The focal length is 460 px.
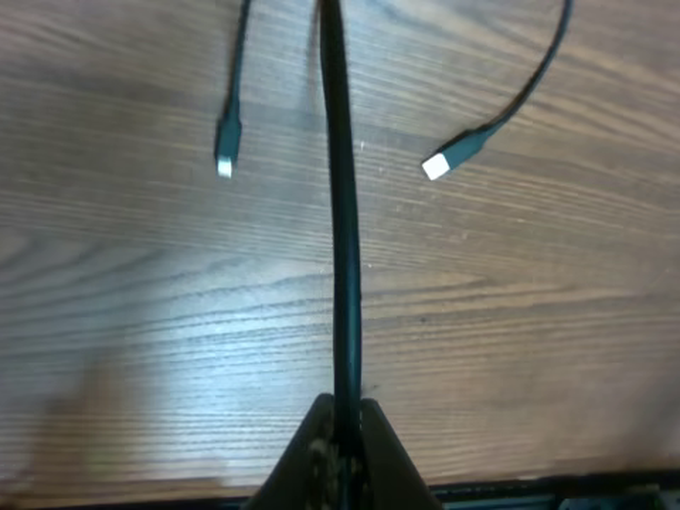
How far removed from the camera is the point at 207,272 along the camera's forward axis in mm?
284

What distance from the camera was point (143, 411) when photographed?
31.3 cm

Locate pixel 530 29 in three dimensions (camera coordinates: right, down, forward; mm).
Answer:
(113, -135, 269)

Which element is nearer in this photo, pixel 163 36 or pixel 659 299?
pixel 163 36

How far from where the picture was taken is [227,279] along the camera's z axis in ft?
0.95

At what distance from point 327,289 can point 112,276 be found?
0.428 ft

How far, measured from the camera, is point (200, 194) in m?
0.27

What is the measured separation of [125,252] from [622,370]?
16.47 inches

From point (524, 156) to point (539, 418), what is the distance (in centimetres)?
24.3

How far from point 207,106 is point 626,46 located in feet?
0.86

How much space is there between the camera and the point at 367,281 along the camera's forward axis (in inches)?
12.29

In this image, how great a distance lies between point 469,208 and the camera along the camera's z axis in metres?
0.31

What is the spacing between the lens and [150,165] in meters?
0.25

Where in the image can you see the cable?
(340,213)

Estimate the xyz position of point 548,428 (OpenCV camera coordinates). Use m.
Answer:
(0.192, 0.159, 0.414)

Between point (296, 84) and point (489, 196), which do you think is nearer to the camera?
point (296, 84)

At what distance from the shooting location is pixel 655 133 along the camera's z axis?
1.041 feet

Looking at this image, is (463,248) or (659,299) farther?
(659,299)
